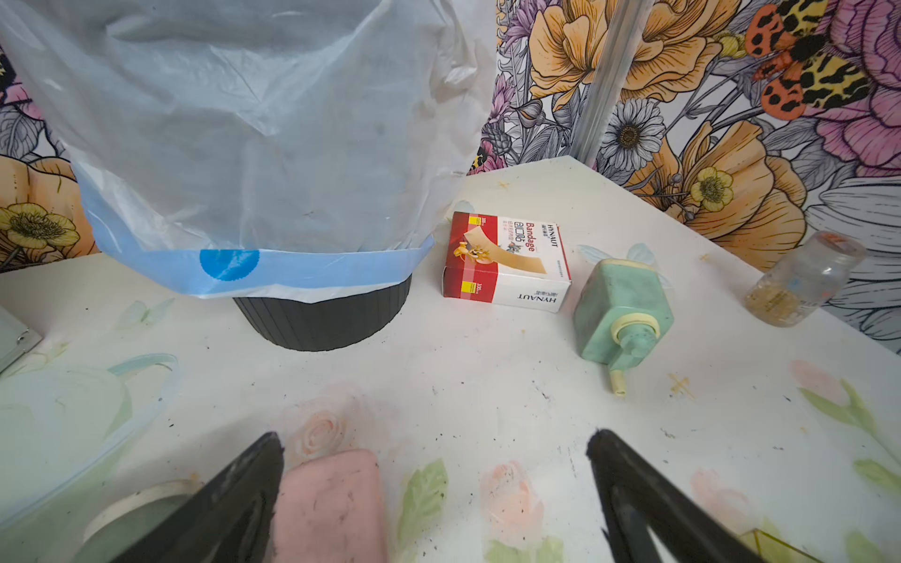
The bandage box seen at (505, 264) sideways from the fingers: how far (inches)? Answer in JSON. Positive means left.
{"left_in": -2.8}
How far ahead of the fingertips is the bandage box seen at (505, 264), measured along the gripper's pointing direction (inches)? Answer in JSON.
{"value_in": 9.8}
